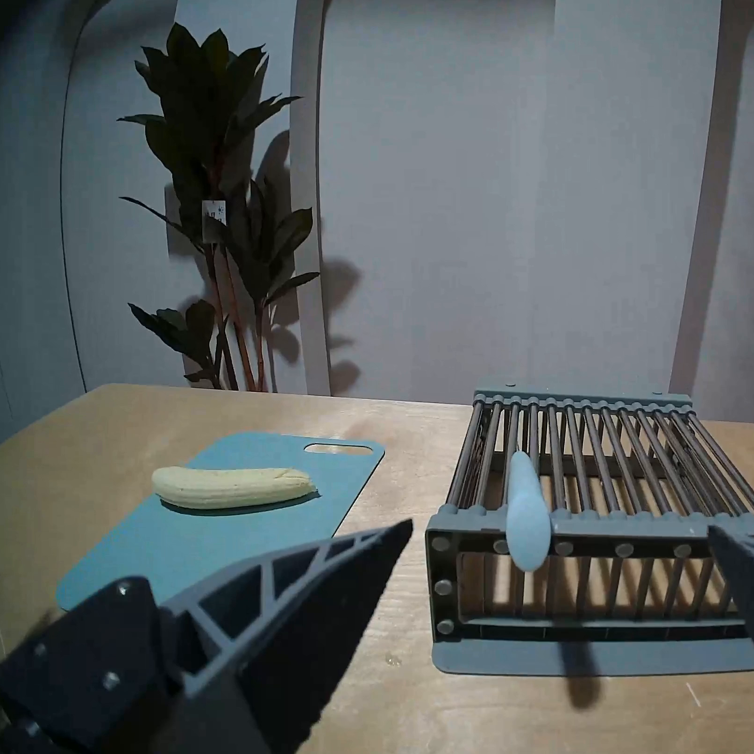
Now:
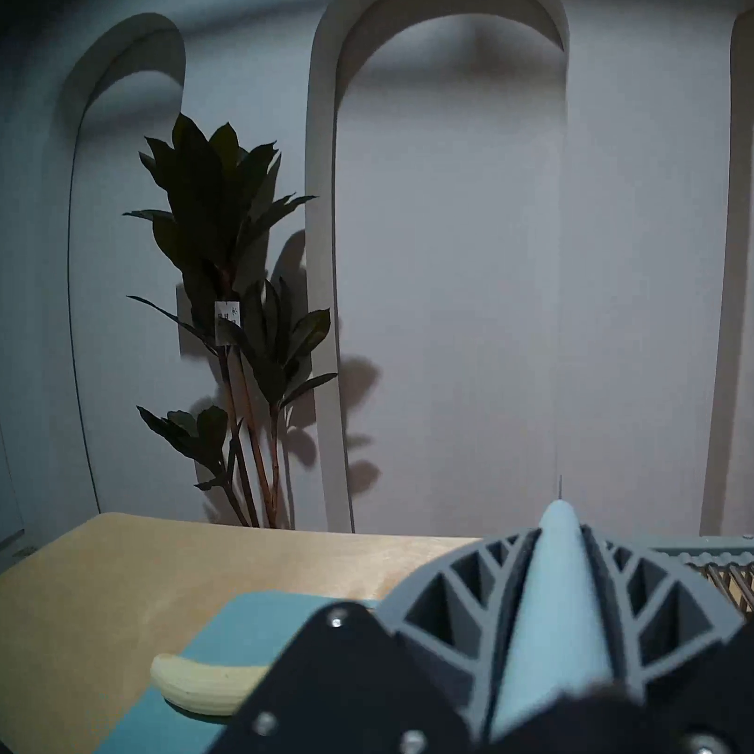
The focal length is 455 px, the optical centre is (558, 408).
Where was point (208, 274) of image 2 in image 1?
[196, 174]
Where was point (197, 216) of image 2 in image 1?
[188, 118]
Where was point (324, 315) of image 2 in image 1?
[307, 214]
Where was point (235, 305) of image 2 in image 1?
[221, 204]
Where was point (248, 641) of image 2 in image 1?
[236, 463]
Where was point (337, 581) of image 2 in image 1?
[313, 427]
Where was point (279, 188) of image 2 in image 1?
[265, 89]
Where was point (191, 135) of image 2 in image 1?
[184, 42]
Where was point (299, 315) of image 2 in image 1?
[283, 214]
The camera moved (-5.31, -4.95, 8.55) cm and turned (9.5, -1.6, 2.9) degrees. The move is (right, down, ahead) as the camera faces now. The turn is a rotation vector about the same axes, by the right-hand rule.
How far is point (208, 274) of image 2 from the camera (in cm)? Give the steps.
In image 1: (196, 174)
Lens distortion: too large to triangulate
Depth by eye: about 115.1 cm
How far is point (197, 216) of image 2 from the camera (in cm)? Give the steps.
In image 1: (188, 118)
Lens distortion: too large to triangulate
Depth by eye: about 103.7 cm
